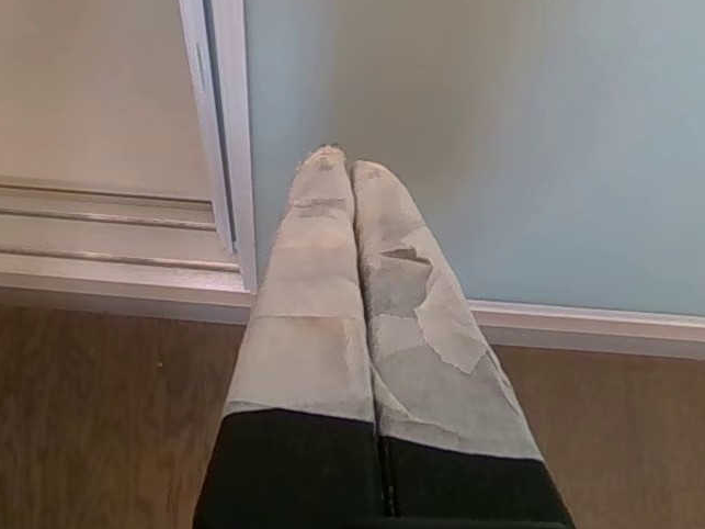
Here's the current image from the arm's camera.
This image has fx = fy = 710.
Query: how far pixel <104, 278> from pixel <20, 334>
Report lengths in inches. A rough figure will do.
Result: That's roughly 5 inches.
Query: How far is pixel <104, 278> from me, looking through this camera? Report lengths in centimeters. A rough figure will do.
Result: 66 centimeters.
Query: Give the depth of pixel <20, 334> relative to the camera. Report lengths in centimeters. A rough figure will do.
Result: Close to 70 centimeters.
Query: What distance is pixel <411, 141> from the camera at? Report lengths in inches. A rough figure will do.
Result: That's 17 inches.
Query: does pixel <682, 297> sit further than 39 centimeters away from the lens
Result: Yes.
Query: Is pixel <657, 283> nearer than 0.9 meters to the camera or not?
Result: Yes.
